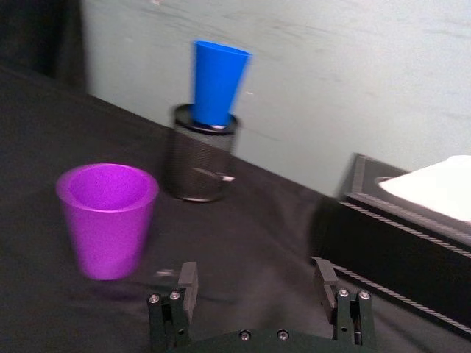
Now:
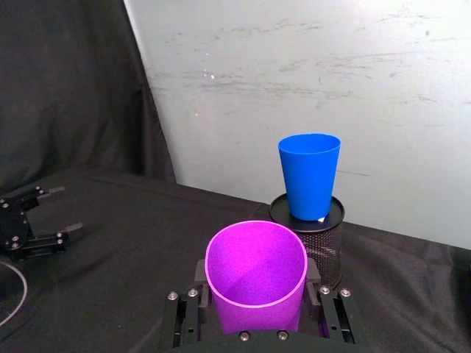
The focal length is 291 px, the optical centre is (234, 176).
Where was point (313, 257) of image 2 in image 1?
[205, 161]
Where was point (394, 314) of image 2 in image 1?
[262, 225]
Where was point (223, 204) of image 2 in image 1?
[132, 121]
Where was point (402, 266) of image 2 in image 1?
[280, 197]
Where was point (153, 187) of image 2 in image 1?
[58, 90]
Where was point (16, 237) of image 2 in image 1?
out of view
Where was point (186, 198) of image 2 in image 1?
[93, 108]
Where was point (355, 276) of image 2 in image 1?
[239, 196]
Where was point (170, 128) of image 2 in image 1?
[94, 47]
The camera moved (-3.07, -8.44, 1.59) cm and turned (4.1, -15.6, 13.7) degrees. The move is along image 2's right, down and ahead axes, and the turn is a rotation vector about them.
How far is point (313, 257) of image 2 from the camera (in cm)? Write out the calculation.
Same point in image 1: (205, 161)
Lens distortion: small
Corrected for the turn = (205, 161) rotated by (-4.1, 15.6, -13.7) degrees = (284, 180)
Shift in y = 180 - 257 = -77 px
Pixels from centre = 180 - 176 = 4 px
Depth = (focal length · move down - pixels from centre · move ahead) / shift = (291 · (-8.44) - 4 · 1.59) / (-77) = (-2456.04 - 6.36) / (-77) = -2462.4 / (-77) = 32.0 cm
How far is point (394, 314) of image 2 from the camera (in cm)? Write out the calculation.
Same point in image 1: (262, 225)
Lens distortion: small
Corrected for the turn = (262, 225) rotated by (-4.1, 15.6, -13.7) degrees = (361, 232)
Shift in y = 232 - 314 = -82 px
Pixels from centre = 232 - 176 = 56 px
Depth = (focal length · move down - pixels from centre · move ahead) / shift = (291 · (-8.44) - 56 · 1.59) / (-82) = (-2456.04 - 89.04) / (-82) = -2545.08 / (-82) = 31.0 cm
